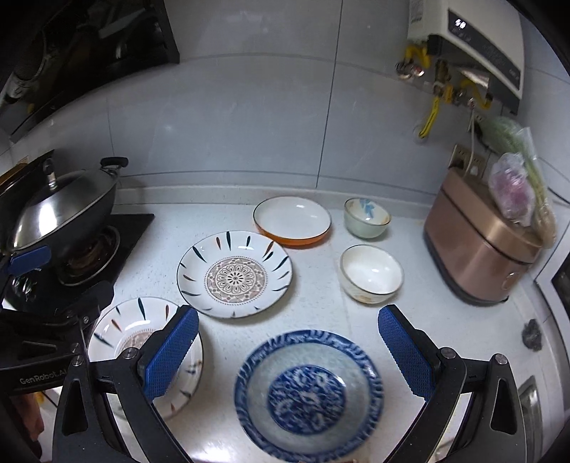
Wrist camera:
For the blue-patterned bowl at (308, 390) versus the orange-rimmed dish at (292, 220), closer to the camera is the blue-patterned bowl.
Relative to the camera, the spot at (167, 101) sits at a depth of 0.393 metres.
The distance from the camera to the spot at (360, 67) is 0.366 metres.
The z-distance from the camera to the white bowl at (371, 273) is 0.391 metres.
